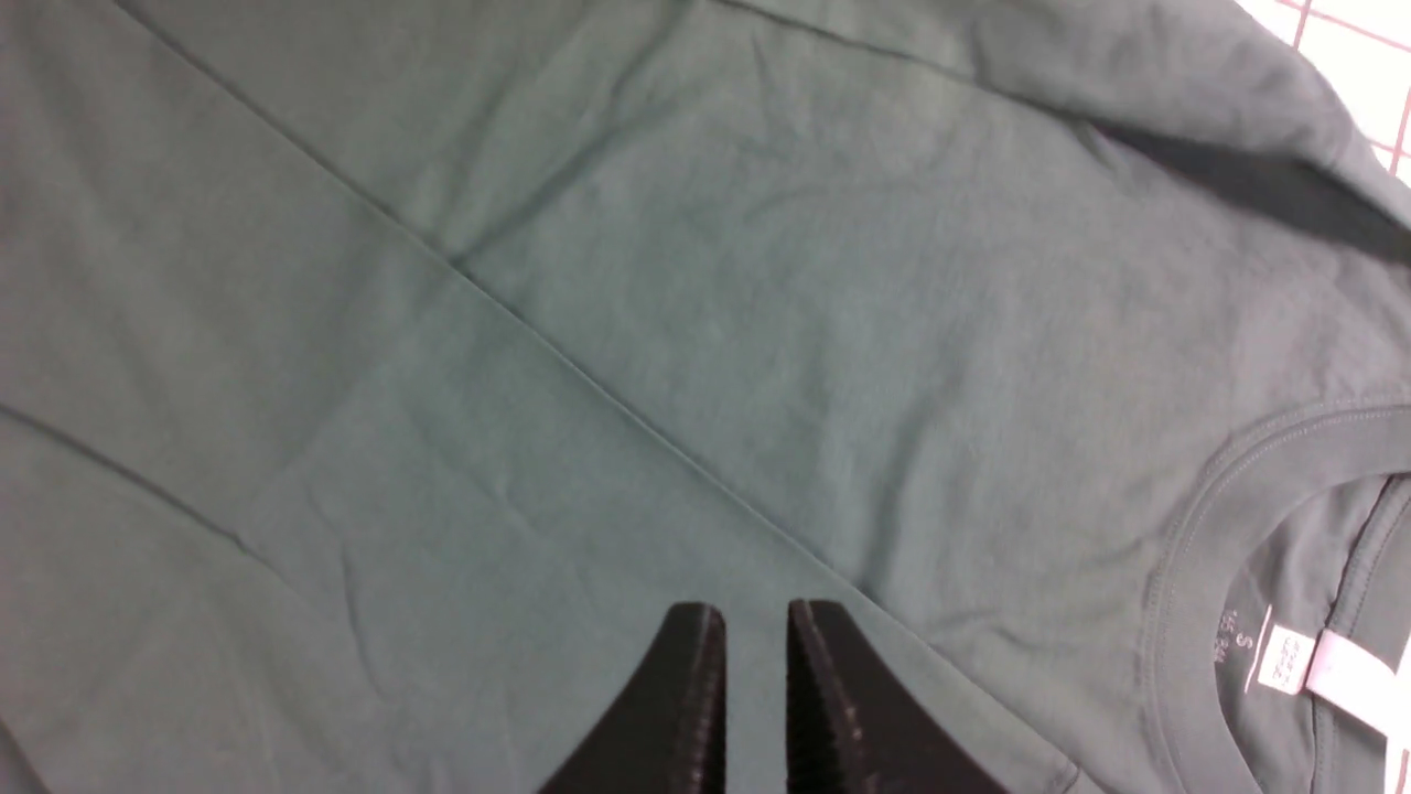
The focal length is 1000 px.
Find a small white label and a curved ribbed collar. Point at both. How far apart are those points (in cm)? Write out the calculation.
Small white label: at (1282, 660), depth ≈ 34.0 cm
Curved ribbed collar: at (1189, 542), depth ≈ 34.2 cm
Gap in the image plane ≈ 5.0 cm
Depth gap = 34.2 - 34.0 = 0.2 cm
Distance = sqrt(gap in the image plane^2 + depth gap^2) = sqrt(5.0^2 + 0.2^2) = 5.0 cm
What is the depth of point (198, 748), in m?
0.280
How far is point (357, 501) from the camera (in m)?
0.297
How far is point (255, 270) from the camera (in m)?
0.303
